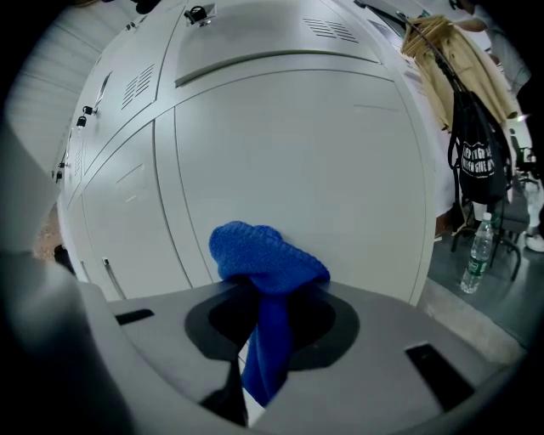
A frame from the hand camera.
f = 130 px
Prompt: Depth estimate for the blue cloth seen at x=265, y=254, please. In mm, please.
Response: about 80 millimeters

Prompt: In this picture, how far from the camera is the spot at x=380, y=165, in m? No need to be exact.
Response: about 0.10 meters

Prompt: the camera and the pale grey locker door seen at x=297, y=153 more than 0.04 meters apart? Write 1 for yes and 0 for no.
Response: 1

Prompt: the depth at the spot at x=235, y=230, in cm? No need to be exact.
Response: about 9 centimeters

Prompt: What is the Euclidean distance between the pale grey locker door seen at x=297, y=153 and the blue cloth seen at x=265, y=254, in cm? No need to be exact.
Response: about 8 centimeters

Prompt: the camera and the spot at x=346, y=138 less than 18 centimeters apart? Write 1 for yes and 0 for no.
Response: 1

